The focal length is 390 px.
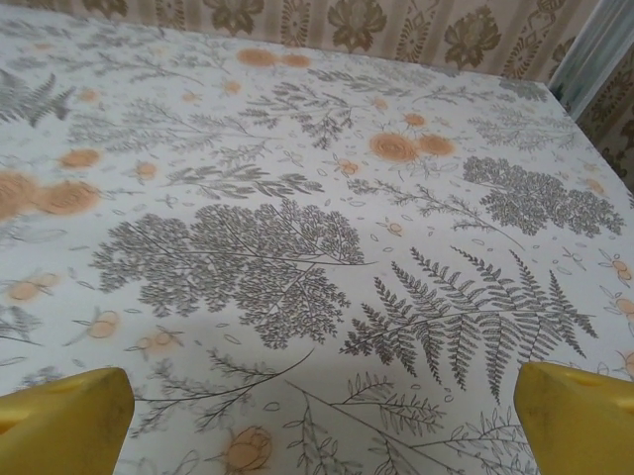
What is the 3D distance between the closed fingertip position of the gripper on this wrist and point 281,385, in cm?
9.9

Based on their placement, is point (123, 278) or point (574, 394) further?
point (123, 278)

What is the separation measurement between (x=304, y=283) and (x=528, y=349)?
0.132 m

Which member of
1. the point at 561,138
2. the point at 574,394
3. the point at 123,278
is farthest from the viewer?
the point at 561,138

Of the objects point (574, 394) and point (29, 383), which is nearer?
point (574, 394)

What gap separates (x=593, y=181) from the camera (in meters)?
0.339

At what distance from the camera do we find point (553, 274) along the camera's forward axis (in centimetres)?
25.8

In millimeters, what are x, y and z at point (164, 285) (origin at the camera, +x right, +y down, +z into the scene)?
(-84, 26, 210)

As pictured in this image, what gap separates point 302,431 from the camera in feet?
0.564

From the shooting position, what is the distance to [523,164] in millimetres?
341

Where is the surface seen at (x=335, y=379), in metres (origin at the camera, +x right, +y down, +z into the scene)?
(0.008, 0.070, 0.190)

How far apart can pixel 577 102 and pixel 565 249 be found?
1.042 feet

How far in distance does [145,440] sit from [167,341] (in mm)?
45

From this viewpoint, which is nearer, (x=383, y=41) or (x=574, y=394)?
(x=574, y=394)

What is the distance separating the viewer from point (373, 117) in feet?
1.165

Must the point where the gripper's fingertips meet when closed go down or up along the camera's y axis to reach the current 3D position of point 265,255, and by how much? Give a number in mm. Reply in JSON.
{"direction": "up", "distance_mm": 24}

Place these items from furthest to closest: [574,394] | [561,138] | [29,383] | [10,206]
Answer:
[561,138] → [10,206] → [29,383] → [574,394]

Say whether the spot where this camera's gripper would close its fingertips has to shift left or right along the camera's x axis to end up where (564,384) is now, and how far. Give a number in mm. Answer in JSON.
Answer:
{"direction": "right", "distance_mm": 48}

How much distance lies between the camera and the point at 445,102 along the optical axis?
1.295 feet

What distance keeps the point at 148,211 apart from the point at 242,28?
31.1 centimetres

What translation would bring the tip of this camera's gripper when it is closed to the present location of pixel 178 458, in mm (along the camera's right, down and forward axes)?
(-59, 56, 65)

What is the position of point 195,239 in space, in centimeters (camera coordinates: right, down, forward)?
(-7.5, 0.2, 23.3)

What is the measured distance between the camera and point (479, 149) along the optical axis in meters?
0.345

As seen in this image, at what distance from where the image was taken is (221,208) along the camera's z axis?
253mm

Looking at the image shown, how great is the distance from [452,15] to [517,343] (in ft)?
1.286

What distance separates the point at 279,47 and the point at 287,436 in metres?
0.391

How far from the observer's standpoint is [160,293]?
0.206 m
